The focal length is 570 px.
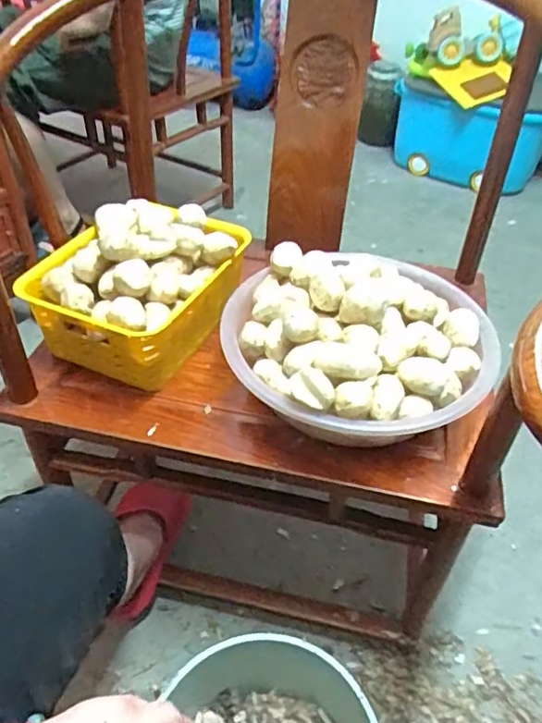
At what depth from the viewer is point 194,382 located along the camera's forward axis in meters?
0.705

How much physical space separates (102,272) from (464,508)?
482 millimetres

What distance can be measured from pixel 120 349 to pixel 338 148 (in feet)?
1.487

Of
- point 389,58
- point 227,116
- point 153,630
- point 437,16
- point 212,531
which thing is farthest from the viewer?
point 389,58

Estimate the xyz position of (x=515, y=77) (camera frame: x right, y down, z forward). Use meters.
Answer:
(0.293, -0.341, 0.687)

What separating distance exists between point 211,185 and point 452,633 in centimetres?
132.9

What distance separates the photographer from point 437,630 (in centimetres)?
87.6

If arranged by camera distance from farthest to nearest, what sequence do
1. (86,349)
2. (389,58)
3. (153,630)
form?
(389,58), (153,630), (86,349)

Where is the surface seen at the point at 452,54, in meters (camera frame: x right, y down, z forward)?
(0.564, -0.955, 1.779)

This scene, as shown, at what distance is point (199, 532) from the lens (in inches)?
38.66

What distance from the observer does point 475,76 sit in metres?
1.783

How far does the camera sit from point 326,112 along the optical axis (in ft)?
2.644

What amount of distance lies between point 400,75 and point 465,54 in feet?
0.846

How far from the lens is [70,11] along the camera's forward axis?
692 mm

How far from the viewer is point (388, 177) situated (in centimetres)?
200.8

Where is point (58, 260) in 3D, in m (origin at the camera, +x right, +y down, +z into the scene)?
(-0.258, -0.123, 0.697)

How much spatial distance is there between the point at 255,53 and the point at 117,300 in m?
1.826

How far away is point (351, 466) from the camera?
24.73 inches

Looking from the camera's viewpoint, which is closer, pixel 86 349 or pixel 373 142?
pixel 86 349

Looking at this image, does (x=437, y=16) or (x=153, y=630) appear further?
(x=437, y=16)

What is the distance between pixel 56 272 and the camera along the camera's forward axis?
0.678 m

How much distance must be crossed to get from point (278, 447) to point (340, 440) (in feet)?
0.249

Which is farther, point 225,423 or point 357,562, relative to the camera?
point 357,562
